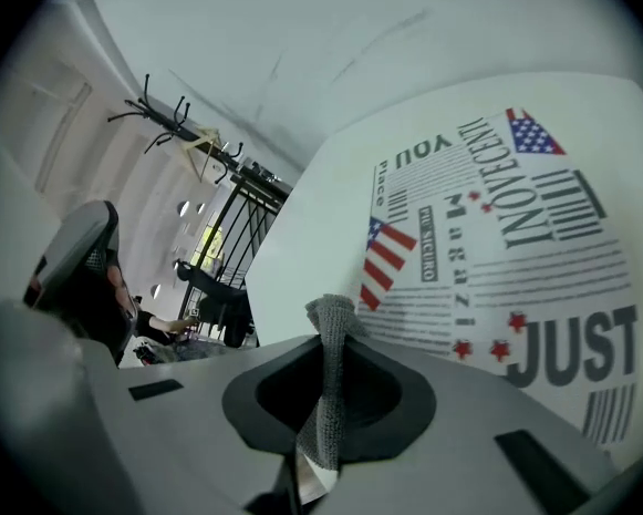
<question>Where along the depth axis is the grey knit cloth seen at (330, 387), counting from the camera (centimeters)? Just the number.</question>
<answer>8.9</answer>
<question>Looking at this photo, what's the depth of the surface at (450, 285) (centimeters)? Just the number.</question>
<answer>8.1</answer>
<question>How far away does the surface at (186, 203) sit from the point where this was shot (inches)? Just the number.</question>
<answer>174.7</answer>
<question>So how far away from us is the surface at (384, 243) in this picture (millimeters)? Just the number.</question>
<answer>133</answer>
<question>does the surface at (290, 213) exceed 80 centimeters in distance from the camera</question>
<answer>No.</answer>
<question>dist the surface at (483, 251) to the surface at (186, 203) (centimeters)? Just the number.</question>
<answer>642.3</answer>
